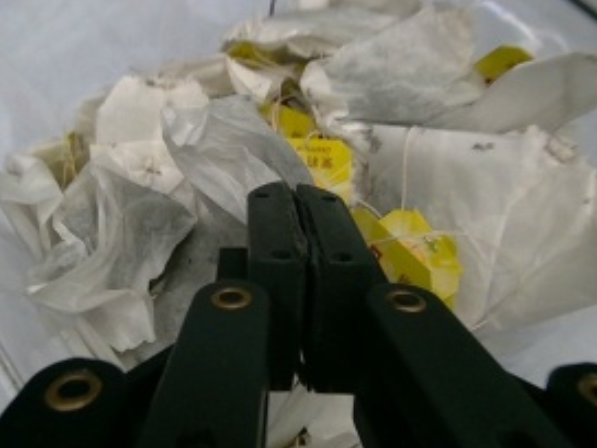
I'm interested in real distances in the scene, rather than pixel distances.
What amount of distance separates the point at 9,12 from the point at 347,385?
243 mm

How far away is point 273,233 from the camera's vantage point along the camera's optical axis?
8.9cm

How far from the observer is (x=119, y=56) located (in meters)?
0.22

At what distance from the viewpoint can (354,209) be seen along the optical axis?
147 millimetres

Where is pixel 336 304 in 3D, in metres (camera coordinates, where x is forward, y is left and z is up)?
(0.081, -0.006, -0.013)

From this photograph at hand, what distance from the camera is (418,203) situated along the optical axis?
0.14 m

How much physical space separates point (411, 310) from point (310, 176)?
0.217 ft

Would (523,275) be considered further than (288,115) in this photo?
No

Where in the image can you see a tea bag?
[227, 154]

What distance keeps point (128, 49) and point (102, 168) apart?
0.13 meters

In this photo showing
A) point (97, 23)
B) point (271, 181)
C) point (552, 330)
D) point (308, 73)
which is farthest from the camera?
point (97, 23)

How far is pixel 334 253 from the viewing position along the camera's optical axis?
0.08 m

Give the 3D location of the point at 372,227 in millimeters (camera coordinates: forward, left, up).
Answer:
(140, -21, -1)

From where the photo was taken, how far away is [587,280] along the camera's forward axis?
123 mm

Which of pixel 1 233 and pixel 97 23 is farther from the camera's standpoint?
pixel 97 23

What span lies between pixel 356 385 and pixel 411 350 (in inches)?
0.83

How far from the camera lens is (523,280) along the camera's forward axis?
0.441 ft

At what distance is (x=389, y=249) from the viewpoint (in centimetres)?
13.7
